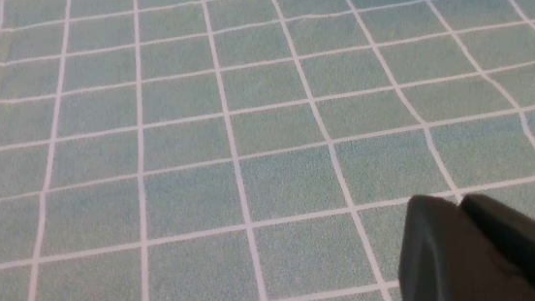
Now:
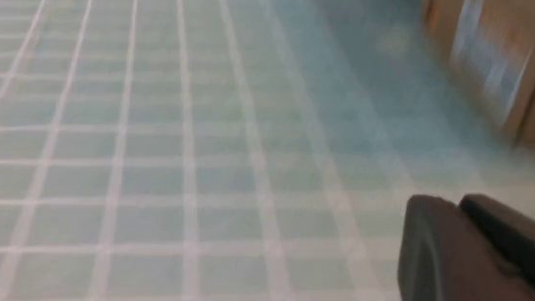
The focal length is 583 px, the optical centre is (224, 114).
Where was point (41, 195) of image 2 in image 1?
[63, 89]
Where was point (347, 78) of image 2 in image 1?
out of view
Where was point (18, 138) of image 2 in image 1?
[31, 36]
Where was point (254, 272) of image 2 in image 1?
[288, 134]
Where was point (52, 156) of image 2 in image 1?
[67, 49]
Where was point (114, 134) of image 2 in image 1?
[128, 18]
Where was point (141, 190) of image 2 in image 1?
[163, 70]
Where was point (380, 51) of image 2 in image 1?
out of view
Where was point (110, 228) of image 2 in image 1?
[137, 111]
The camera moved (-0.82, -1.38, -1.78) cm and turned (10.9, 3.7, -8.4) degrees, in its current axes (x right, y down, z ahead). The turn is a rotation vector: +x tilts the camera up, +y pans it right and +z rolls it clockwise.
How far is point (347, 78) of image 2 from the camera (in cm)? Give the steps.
Same point in image 1: out of view, so can't triangulate
Depth ≈ 49.0 cm
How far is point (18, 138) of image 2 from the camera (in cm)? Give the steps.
Same point in image 1: (31, 36)
Lens distortion: small
Corrected for the turn = (31, 36) rotated by (-10.9, -3.7, 8.4) degrees = (-4, 116)
Disparity in x = -4 − 18 = -22 px
Pixels from centre = -4 − 224 = -228 px
Depth = (focal length × move right − pixels from centre × move ahead) ÷ disparity = (583 × (-0.82) − (-228) × (-1.78)) ÷ (-22) = (-478.06 − 405.84) ÷ (-22) = -883.9 ÷ (-22) = 40.2 cm
